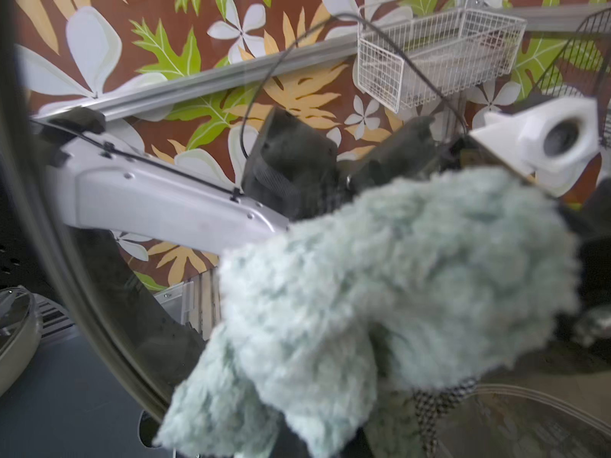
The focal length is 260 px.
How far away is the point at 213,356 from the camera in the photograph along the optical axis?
6.9 centimetres

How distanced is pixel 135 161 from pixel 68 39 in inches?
14.27

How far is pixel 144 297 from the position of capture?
1.021 ft

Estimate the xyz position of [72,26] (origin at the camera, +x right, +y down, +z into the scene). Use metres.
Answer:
(-0.338, -0.275, 0.390)

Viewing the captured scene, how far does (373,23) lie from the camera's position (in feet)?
1.700

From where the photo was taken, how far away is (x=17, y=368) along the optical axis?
54.3 cm

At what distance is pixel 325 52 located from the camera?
49.6 cm

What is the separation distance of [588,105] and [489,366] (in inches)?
6.41

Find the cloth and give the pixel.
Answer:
[389,285]

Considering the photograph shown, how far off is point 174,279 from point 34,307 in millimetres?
270

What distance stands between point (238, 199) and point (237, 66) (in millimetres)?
342

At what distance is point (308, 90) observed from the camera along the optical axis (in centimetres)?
54.5

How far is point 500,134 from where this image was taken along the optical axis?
0.151 meters

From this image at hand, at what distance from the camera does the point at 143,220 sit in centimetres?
21.1

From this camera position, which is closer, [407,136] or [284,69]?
[407,136]

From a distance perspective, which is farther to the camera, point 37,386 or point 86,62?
point 37,386

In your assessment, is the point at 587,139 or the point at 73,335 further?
the point at 73,335

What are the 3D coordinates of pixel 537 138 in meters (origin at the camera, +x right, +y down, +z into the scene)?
(0.134, -0.049, 0.141)
